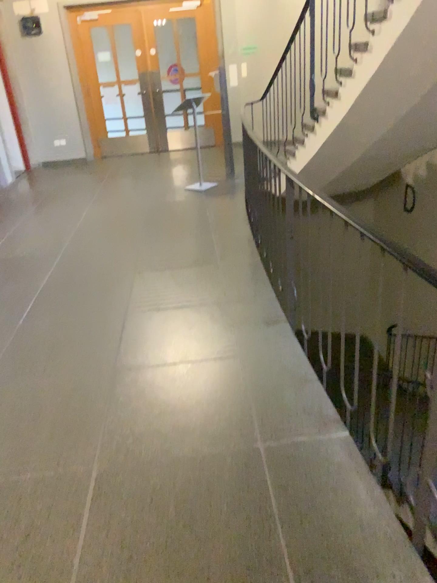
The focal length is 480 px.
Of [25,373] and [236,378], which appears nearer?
[236,378]

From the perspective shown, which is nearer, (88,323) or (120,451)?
(120,451)

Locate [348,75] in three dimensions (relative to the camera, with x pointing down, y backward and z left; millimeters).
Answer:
(-1562, -3592, -973)

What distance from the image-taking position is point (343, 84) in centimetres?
369

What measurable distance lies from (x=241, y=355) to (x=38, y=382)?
1083 millimetres

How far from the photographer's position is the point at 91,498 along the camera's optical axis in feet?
5.99

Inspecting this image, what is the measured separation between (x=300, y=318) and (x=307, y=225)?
1.66 feet

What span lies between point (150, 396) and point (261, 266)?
1.66 m

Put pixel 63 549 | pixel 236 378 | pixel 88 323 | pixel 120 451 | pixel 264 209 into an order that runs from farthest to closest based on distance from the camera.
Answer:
pixel 264 209 → pixel 88 323 → pixel 236 378 → pixel 120 451 → pixel 63 549

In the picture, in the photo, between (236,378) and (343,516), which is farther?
(236,378)

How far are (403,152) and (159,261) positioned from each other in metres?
2.53

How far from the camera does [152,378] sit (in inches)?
98.0

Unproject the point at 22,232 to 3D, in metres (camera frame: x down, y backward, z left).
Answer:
(-0.54, -4.89, 1.97)

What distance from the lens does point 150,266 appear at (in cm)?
385

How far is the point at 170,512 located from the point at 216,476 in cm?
23

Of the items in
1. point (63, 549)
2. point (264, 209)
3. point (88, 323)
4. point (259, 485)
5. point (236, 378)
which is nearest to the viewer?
point (63, 549)

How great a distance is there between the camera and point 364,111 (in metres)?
3.69

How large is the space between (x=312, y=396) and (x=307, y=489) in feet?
1.78

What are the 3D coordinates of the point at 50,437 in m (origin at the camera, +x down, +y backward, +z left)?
(0.68, -2.15, 0.75)

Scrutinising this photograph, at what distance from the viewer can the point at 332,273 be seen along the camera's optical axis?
2.06 meters

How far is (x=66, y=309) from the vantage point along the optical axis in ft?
10.7

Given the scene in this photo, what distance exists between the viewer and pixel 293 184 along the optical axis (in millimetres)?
2439

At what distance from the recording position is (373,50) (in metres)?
3.09
